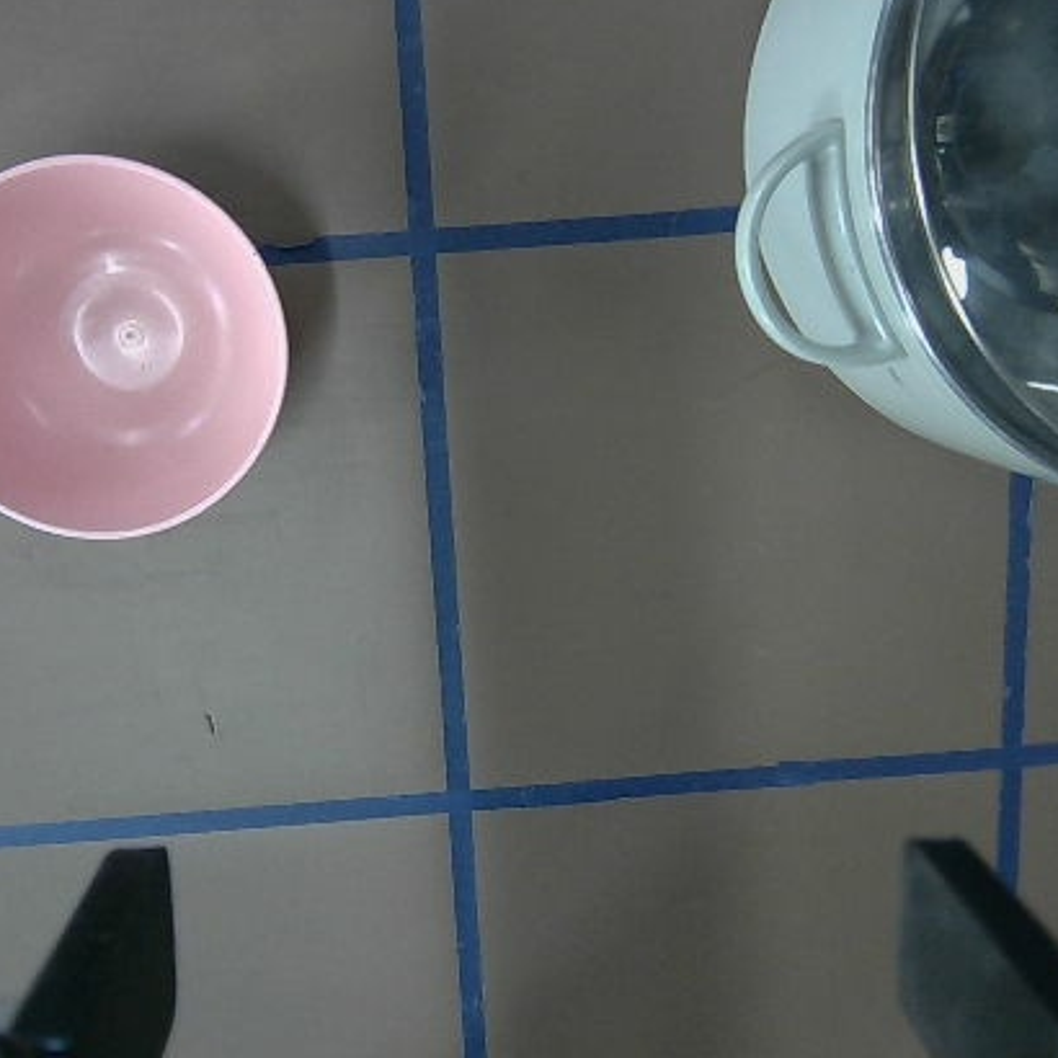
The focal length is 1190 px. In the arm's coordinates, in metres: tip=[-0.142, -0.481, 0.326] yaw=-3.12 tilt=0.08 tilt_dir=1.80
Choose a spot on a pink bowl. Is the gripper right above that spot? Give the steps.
Pink bowl: at (94, 323)
Spot straight below the gripper: (452, 434)
Offset right in the picture ≈ -0.138 m
Offset up in the picture ≈ 0.047 m
Picture right, in the arm's axes = (cos(yaw), sin(yaw)) = (cos(-3.12), sin(-3.12)) = (-1.000, -0.022)
Picture up, in the arm's axes = (-sin(yaw), cos(yaw)) = (0.022, -1.000)
Move = offset right × picture right + offset up × picture up = -0.138 × (-1.000, -0.022) + 0.047 × (0.022, -1.000) = (0.139, -0.044) m
New position = tip + move = (-0.142, -0.481) + (0.139, -0.044) = (-0.003, -0.525) m
Length of the move = √(0.139² + (-0.044)²) = 0.146 m
Lined up (within 0.02 m)? 0.146 ≥ 0.02, so no
